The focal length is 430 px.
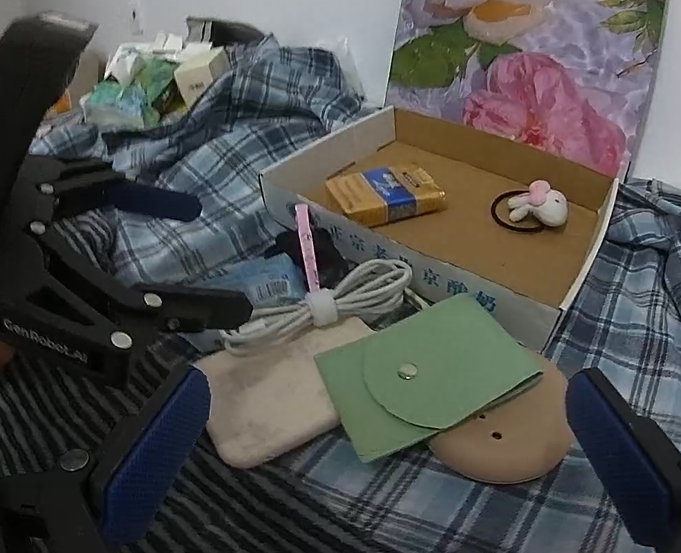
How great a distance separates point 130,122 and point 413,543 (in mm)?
534

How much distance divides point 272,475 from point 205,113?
0.41 m

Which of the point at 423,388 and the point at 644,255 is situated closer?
the point at 423,388

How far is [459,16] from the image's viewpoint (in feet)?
1.28

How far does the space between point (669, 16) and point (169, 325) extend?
0.49 meters

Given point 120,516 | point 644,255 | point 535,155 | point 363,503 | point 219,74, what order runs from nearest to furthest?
point 120,516, point 363,503, point 644,255, point 535,155, point 219,74

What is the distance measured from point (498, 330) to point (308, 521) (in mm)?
134

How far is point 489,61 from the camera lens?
38.8 centimetres

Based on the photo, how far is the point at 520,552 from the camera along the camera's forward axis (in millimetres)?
145

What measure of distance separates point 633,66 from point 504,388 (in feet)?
1.09

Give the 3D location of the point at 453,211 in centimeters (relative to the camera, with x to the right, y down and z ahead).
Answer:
(9.4, -5.4, 34.2)

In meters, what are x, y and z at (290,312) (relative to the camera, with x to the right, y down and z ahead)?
(-0.028, 0.020, 0.238)

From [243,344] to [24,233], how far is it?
0.417ft

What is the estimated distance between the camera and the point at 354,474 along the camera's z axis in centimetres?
18.6

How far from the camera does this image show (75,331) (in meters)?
0.12

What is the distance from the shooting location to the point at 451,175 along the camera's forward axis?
383 mm

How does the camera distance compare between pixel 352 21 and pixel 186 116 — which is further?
pixel 352 21

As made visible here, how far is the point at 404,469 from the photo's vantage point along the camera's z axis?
0.19 metres

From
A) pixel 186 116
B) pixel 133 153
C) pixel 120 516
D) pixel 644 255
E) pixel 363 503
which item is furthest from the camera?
pixel 186 116

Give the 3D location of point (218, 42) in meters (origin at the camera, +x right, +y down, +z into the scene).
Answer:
(-0.223, -0.398, 0.636)

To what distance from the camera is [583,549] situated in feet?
0.45

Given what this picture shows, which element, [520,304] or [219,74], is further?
[219,74]

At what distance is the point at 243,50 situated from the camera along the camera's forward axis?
0.59 metres
